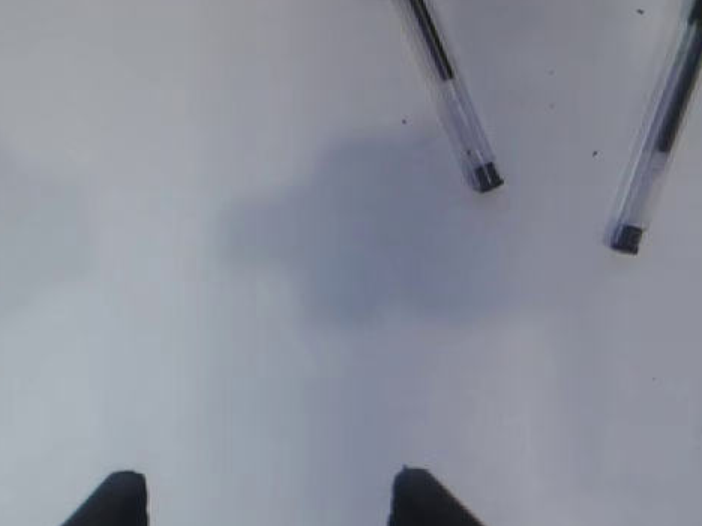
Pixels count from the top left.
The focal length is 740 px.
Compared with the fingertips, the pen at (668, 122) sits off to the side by 0.142 m right.
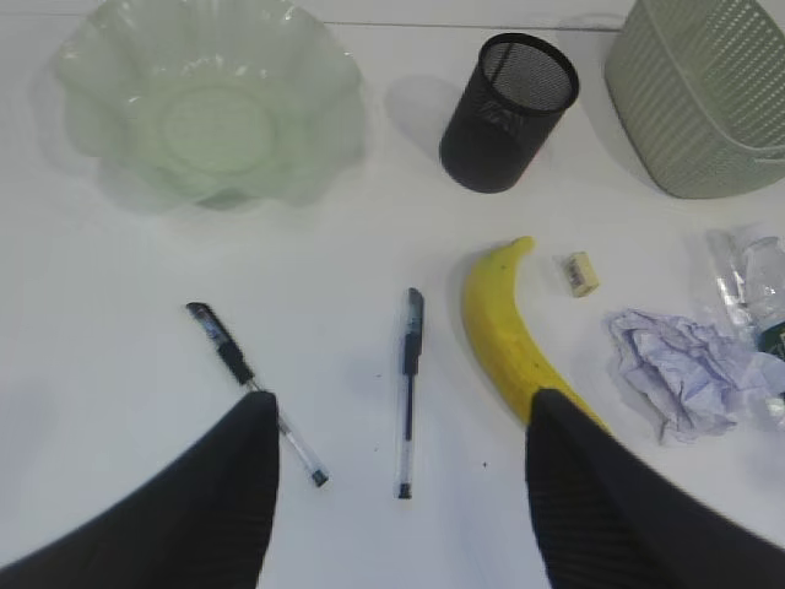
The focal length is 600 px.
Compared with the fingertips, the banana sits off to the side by 0.078 m right.
